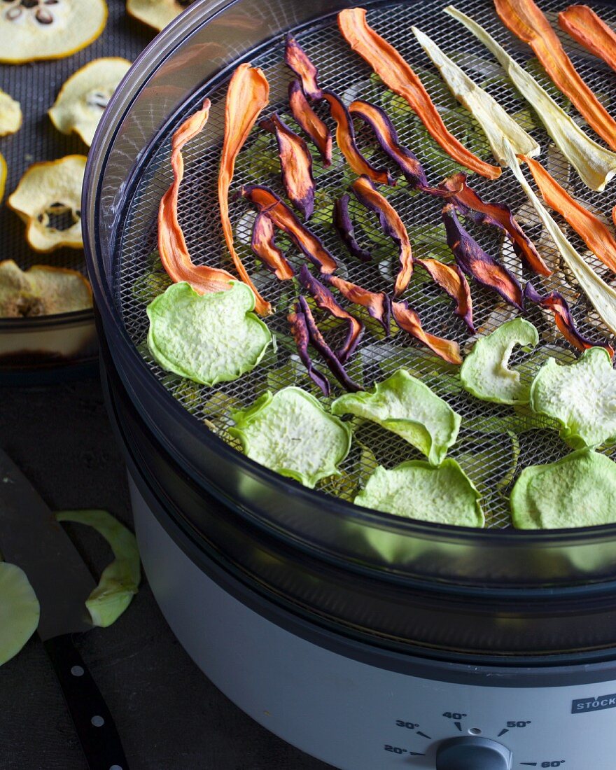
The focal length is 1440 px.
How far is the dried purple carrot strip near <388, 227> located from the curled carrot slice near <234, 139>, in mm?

The dried purple carrot strip near <388, 227> and the curled carrot slice near <234, 139> are 85 millimetres apart.

